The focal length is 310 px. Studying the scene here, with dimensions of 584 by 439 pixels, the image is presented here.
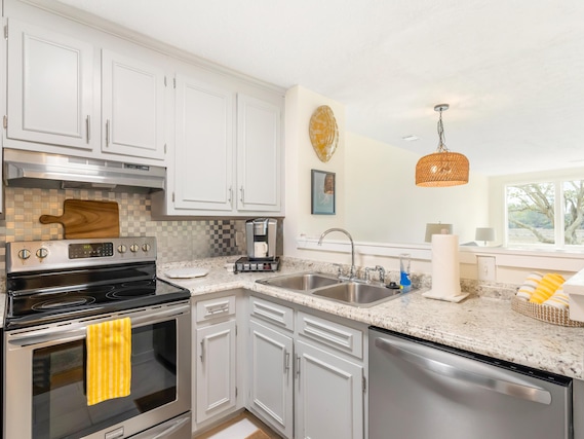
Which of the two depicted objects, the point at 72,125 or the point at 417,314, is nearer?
the point at 417,314

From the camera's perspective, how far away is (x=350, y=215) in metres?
3.75

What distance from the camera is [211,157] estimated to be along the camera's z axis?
2088mm

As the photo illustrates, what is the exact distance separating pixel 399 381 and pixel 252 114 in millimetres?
1959

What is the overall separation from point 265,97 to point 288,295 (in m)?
1.61

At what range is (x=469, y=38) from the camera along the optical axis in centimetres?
182

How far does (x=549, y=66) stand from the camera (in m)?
2.16

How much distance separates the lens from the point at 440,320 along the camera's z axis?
1.19 meters

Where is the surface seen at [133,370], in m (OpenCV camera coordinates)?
(-0.74, 0.70, 1.40)

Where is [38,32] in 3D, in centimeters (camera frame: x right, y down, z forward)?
(-123, -91, 145)

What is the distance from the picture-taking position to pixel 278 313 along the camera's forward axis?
168 cm

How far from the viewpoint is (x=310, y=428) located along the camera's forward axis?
60.2 inches

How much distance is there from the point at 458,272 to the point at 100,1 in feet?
7.24

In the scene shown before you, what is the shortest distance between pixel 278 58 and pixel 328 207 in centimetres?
124

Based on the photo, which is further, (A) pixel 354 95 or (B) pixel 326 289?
(A) pixel 354 95

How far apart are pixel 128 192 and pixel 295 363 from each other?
4.88 ft

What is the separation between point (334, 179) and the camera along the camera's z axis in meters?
2.74

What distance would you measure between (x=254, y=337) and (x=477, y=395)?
1.21m

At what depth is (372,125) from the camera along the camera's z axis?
3.49 metres

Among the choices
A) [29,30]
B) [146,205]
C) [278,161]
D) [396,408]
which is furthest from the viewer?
[278,161]

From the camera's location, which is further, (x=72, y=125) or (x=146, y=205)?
(x=146, y=205)

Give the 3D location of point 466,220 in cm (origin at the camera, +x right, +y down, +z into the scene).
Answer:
(380, 2, 674)

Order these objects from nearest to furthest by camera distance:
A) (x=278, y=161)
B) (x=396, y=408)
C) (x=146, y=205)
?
1. (x=396, y=408)
2. (x=146, y=205)
3. (x=278, y=161)
